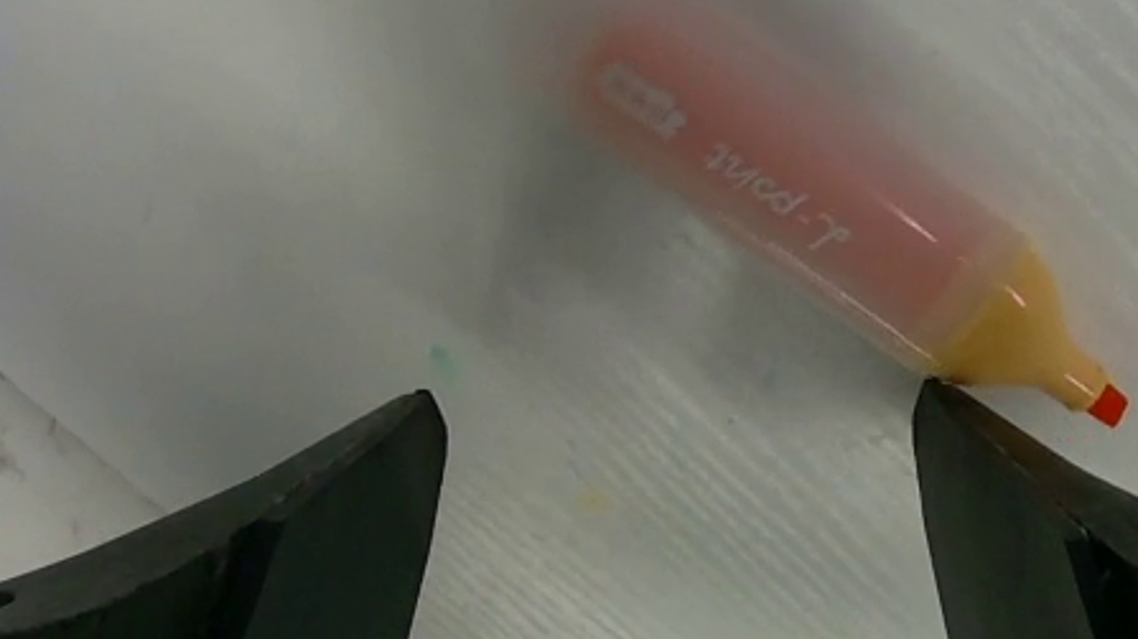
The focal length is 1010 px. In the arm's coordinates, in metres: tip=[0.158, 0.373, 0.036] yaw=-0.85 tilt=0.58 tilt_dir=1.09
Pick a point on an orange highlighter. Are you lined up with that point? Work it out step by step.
Orange highlighter: pixel (683, 87)
Where the gripper would land: (696, 378)
Error right in the picture ≈ 0.001 m
Error up in the picture ≈ 0.047 m
Picture right, in the arm's axes = (cos(yaw), sin(yaw)) = (cos(-0.85), sin(-0.85)) = (0.660, -0.751)
Picture up, in the arm's axes = (-sin(yaw), cos(yaw)) = (0.751, 0.660)
Move = error right × picture right + error up × picture up = 0.001 × (0.660, -0.751) + 0.047 × (0.751, 0.660) = (0.036, 0.030) m
Target = tip + move = (0.158, 0.373) + (0.036, 0.030) = (0.194, 0.403) m
Distance to move = √(0.036² + 0.030²) = 0.047 m
Lined up (within 0.02 m)? 0.047 ≥ 0.02, so no
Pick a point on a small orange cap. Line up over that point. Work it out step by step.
Small orange cap: pixel (1106, 411)
Where the gripper would land: (696, 378)
Error right in the picture ≈ 0.060 m
Error up in the picture ≈ 0.002 m
Picture right, in the arm's axes = (cos(yaw), sin(yaw)) = (cos(-0.85), sin(-0.85)) = (0.660, -0.751)
Picture up, in the arm's axes = (-sin(yaw), cos(yaw)) = (0.751, 0.660)
Move = error right × picture right + error up × picture up = 0.060 × (0.660, -0.751) + 0.002 × (0.751, 0.660) = (0.041, -0.044) m
Target = tip + move = (0.158, 0.373) + (0.041, -0.044) = (0.199, 0.329) m
Distance to move = √(0.041² + (-0.044)²) = 0.060 m
Lined up already (within 0.02 m)? 0.060 ≥ 0.02, so no
